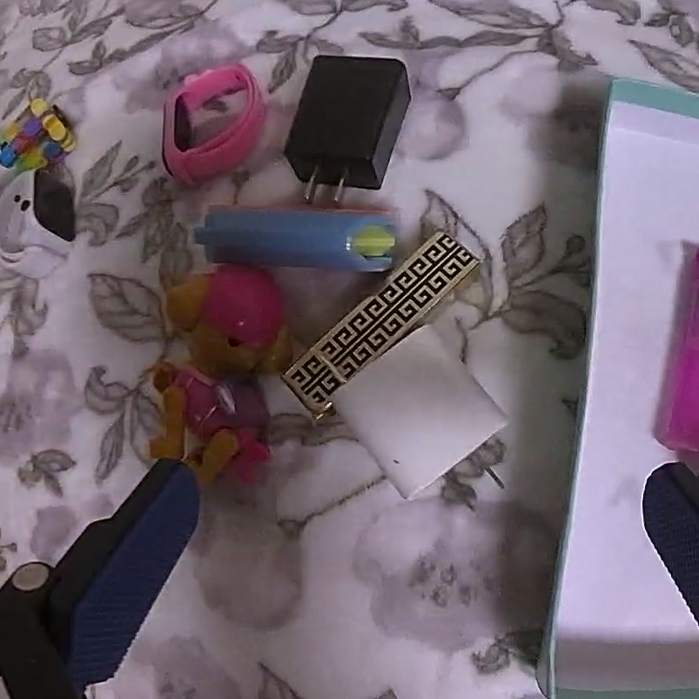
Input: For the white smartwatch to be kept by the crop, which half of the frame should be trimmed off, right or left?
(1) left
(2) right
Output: (2)
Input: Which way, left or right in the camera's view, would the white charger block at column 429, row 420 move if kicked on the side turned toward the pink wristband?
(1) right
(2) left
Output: (1)
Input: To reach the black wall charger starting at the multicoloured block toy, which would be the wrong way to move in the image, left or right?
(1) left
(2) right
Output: (1)
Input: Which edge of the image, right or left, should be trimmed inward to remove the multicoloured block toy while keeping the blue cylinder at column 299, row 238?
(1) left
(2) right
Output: (1)
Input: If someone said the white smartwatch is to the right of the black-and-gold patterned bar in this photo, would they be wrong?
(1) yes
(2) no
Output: (1)
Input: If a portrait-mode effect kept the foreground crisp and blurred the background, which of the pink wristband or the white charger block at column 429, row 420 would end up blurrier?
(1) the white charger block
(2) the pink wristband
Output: (2)
